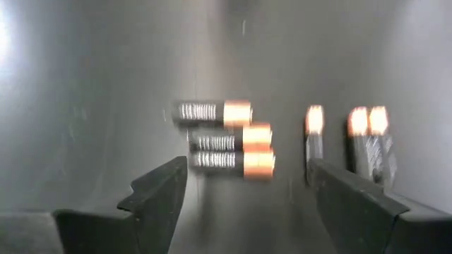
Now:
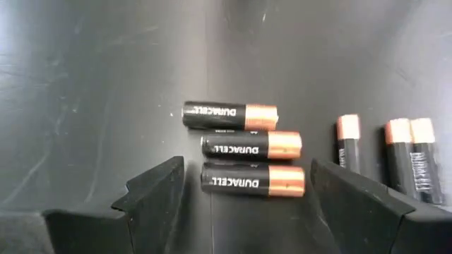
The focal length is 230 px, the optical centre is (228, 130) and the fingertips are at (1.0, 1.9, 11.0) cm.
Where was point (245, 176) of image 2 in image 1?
[225, 165]
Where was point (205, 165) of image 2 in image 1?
[192, 157]
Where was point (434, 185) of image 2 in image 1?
[385, 169]
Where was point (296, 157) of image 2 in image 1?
[268, 147]
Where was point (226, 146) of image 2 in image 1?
[208, 141]
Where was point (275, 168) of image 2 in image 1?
[248, 158]
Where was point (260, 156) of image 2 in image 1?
[236, 148]
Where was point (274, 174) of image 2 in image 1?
[248, 163]
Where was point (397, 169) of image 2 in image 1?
[356, 156]
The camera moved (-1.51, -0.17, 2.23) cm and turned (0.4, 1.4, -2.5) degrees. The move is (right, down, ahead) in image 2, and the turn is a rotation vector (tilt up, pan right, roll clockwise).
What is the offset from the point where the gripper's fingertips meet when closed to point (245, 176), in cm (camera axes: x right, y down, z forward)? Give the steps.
In image 1: (225, 165)
Lens distortion: small
Without the rotation = (225, 165) rotated by (-0.4, -1.4, 2.5) degrees = (218, 166)
Disparity in x = 218 - 245 = -27 px
Pixels from centre = 218 - 228 = -10 px
Depth = (focal length * move right - pixels from centre * move ahead) / disparity = (230 * (-1.51) - (-10) * 2.23) / (-27) = (-347.3 - (-22.3)) / (-27) = -325 / (-27) = 12.0 cm
Right of the camera = (x - centre x) * depth / focal length = (245 - 228) * 12.0 / 230 = 0.9 cm
Down from the camera = (y - centre y) * depth / focal length = (176 - 130) * 12.0 / 230 = 2.4 cm
From the fingertips = (right, down, depth) - fingertips = (0.9, 2.4, 12.0) - (1.0, 1.9, 11.0) = (-0.1, 0.5, 1.0) cm
Is that point where the fingertips would close? maybe
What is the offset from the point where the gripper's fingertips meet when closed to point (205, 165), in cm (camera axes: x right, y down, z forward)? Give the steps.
In image 1: (192, 157)
Lens distortion: small
Without the rotation = (192, 157) rotated by (-0.4, -1.4, 2.5) degrees = (185, 157)
Disparity in x = 185 - 205 = -20 px
Pixels from centre = 185 - 228 = -43 px
Depth = (focal length * move right - pixels from centre * move ahead) / disparity = (230 * (-1.51) - (-43) * 2.23) / (-20) = (-347.3 - (-95.89)) / (-20) = -251.41 / (-20) = 12.6 cm
Right of the camera = (x - centre x) * depth / focal length = (205 - 228) * 12.6 / 230 = -1.3 cm
Down from the camera = (y - centre y) * depth / focal length = (165 - 130) * 12.6 / 230 = 1.9 cm
From the fingertips = (right, down, depth) - fingertips = (-1.3, 1.9, 12.6) - (1.0, 1.9, 11.0) = (-2.3, 0.0, 1.6) cm
Is that point where the fingertips would close? no
